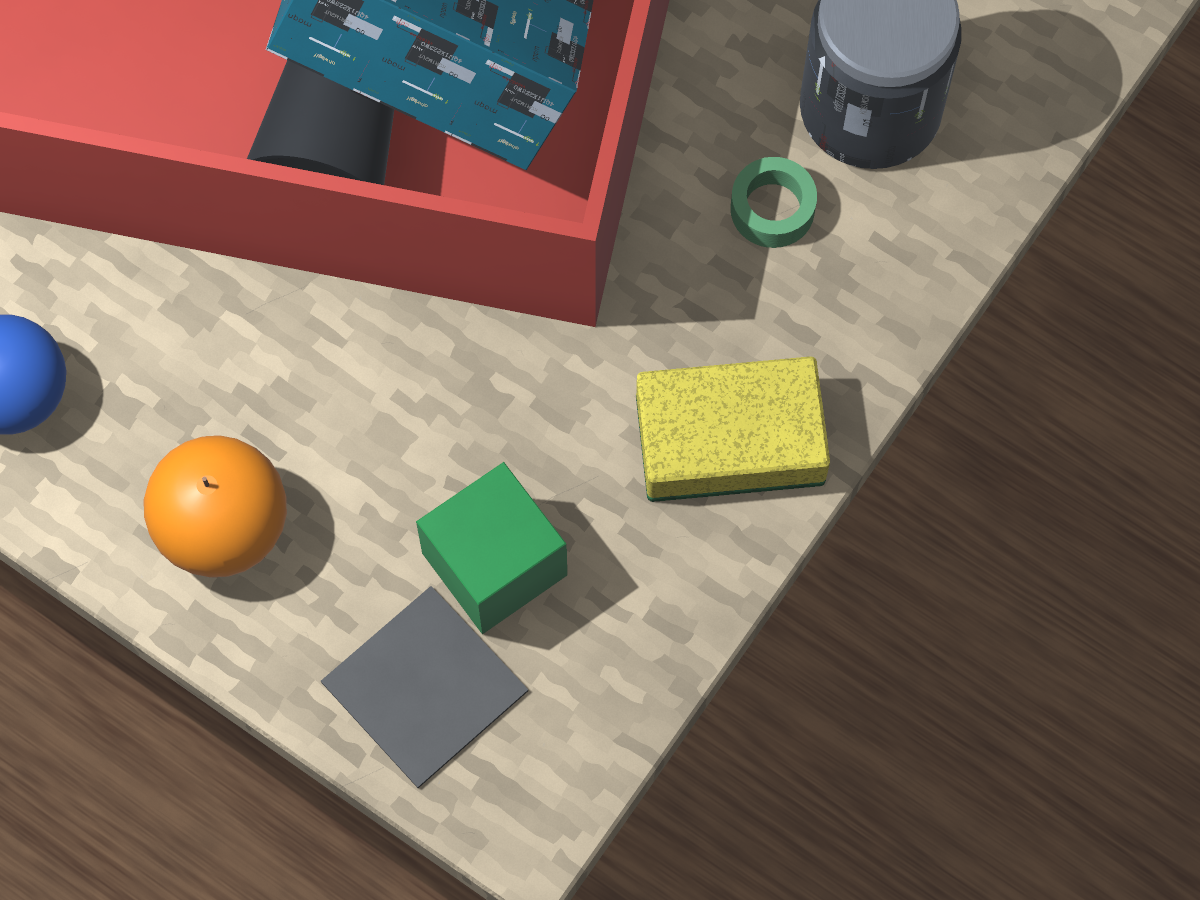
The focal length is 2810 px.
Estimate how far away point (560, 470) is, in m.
1.576
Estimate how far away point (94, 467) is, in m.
1.576
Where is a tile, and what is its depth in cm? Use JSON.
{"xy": [424, 686], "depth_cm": 153.0}
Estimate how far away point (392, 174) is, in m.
1.635
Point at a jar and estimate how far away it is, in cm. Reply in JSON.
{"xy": [878, 77], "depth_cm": 153.4}
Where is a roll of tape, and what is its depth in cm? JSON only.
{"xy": [778, 176], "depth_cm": 162.6}
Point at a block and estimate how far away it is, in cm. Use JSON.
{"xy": [493, 547], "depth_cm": 150.0}
